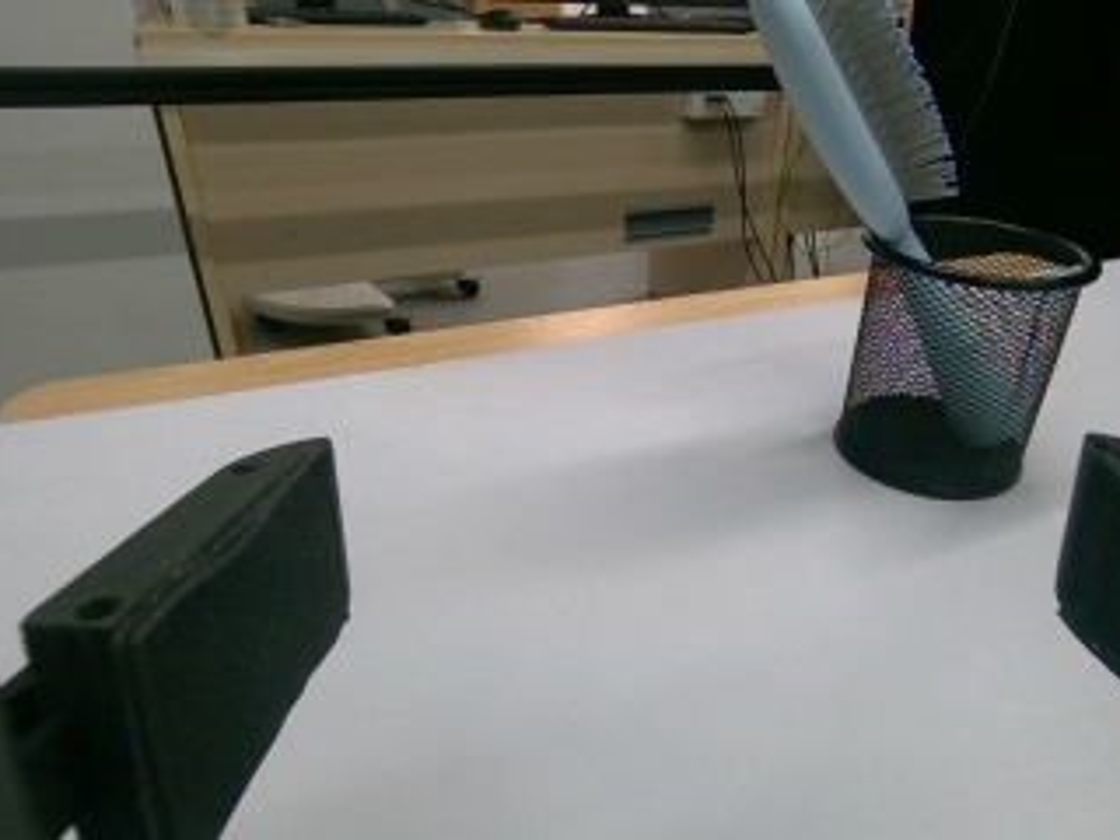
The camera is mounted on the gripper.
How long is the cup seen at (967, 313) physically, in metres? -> 0.124
